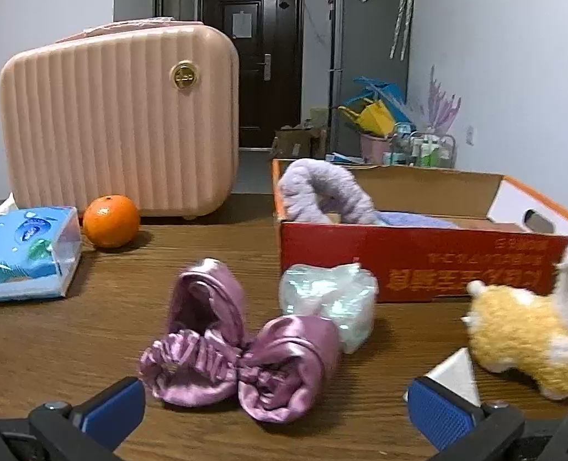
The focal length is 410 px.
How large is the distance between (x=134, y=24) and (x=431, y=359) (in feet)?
1.651

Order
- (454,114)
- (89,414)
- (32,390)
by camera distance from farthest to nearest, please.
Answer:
(454,114) → (32,390) → (89,414)

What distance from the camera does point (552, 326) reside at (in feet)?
0.682

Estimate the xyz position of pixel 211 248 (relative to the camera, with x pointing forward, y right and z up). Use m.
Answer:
(0.420, -0.074, -0.018)

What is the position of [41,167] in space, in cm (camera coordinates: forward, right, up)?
(44.5, -29.7, 8.5)

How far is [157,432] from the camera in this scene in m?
0.197

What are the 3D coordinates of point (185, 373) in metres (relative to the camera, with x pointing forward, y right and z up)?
(0.213, -0.055, -0.078)

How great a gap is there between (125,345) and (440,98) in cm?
227.6

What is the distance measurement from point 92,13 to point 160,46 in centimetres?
242.4

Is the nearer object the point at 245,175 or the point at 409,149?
the point at 409,149

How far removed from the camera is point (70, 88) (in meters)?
0.413

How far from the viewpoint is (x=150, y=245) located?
1.406 ft

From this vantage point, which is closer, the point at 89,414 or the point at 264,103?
the point at 89,414

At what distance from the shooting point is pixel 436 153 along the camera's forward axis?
1867 millimetres

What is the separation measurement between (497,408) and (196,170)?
16.23 inches

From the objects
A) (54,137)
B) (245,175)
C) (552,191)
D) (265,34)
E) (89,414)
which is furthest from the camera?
(265,34)

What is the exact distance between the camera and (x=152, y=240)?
0.437 metres

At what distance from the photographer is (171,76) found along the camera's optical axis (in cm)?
41.4

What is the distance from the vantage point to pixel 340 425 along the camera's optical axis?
0.681 ft

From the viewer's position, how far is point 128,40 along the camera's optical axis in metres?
0.397

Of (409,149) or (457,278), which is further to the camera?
(409,149)

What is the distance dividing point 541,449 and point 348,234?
232 millimetres

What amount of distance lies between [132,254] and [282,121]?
441.5cm
